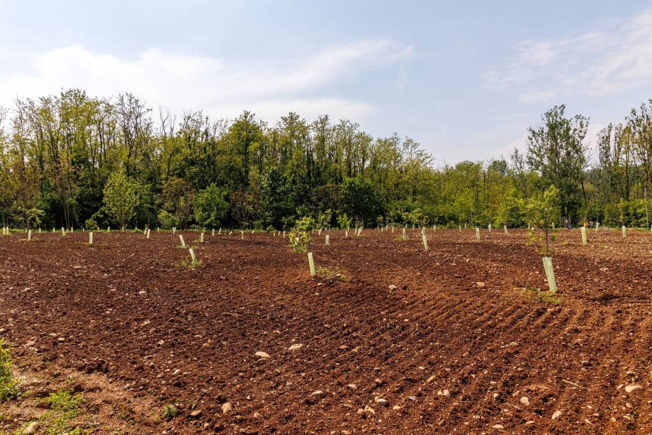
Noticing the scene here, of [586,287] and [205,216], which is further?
[205,216]

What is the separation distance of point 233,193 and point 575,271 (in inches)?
1184

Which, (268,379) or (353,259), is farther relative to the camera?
(353,259)

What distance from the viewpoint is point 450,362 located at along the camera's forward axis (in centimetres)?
513

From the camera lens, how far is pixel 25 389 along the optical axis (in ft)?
15.6

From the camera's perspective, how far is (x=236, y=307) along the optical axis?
7.57 meters

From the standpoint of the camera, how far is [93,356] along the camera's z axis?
563 centimetres

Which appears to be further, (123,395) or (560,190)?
(560,190)

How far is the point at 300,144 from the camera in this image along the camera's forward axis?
146ft

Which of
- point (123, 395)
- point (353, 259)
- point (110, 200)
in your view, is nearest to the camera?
point (123, 395)

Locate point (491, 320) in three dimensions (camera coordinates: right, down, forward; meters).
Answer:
(2.75, 1.70, 6.40)

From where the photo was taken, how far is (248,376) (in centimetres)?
505

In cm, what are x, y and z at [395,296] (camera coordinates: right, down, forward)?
(141, 162, 790)

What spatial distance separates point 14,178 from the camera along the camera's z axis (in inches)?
1085

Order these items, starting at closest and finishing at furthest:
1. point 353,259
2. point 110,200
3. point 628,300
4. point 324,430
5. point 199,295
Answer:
point 324,430
point 628,300
point 199,295
point 353,259
point 110,200

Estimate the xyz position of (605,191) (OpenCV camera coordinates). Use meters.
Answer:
(28.90, -2.70, 39.88)

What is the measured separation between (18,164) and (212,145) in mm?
17536

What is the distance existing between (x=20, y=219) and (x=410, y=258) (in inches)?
909

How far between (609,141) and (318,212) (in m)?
29.3

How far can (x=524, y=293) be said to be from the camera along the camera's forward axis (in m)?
7.69

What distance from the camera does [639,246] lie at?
45.5 feet

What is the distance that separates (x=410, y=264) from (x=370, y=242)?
8036 millimetres

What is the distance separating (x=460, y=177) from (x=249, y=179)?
27.8m
